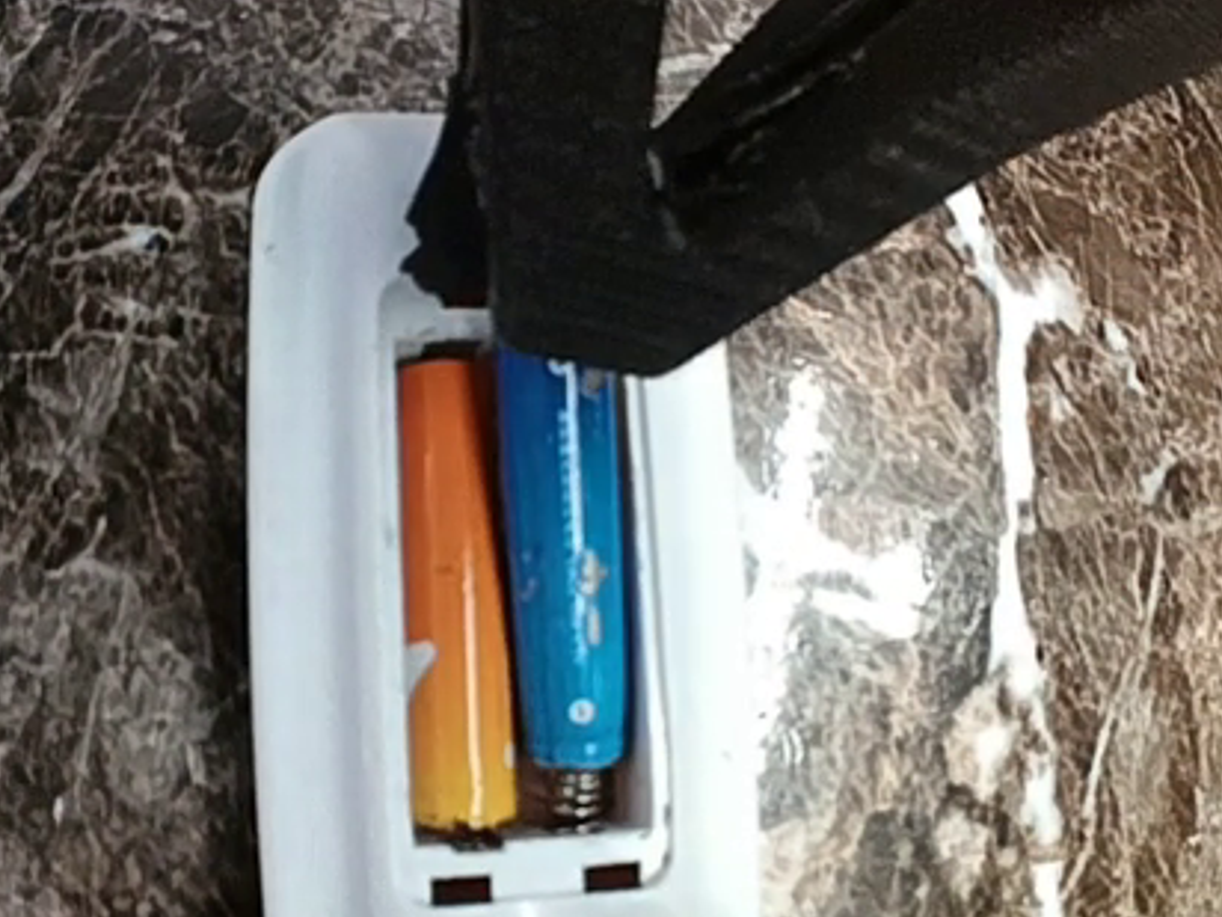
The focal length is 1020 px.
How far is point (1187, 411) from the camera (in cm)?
13.5
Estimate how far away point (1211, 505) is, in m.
0.132
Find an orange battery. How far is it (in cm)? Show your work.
Location: (458, 704)
Endpoints: (447, 359), (464, 828)
Size in the image = sqrt((464 - 447)^2 + (828 - 359)^2) = 469 px
Actual size: about 4.2 cm
Distance from the camera = focal length * actual size / size in the image = 1020 * 4.2 / 469 = 9.1 cm
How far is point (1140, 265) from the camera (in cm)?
13.9
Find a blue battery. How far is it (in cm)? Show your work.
Location: (559, 408)
Endpoints: (512, 584), (628, 579)
Size in the image = sqrt((628 - 512)^2 + (584 - 579)^2) = 116 px
Actual size: about 1.0 cm
Distance from the camera = focal length * actual size / size in the image = 1020 * 1.0 / 116 = 8.8 cm
